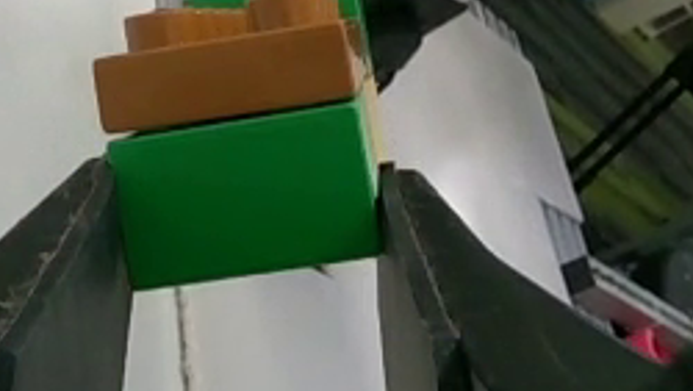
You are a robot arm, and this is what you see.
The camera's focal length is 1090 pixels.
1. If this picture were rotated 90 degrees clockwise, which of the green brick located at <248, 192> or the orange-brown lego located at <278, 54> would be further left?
the green brick
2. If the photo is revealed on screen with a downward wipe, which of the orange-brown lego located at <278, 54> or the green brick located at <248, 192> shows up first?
the orange-brown lego
